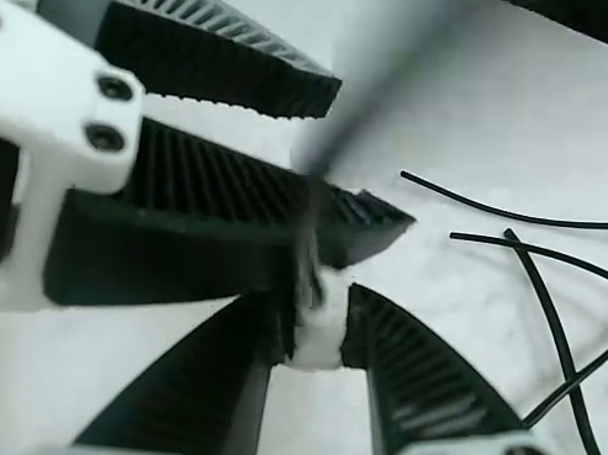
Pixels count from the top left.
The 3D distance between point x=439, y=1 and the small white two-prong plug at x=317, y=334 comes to 46 cm.
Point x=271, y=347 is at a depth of 12 cm.
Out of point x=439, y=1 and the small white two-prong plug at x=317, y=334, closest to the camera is the small white two-prong plug at x=317, y=334.
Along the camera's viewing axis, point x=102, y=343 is 26 cm out.
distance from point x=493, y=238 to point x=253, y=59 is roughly 22 cm
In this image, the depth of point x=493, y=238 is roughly 30 cm.
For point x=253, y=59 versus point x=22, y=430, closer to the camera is point x=253, y=59.
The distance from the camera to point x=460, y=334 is 26 cm.
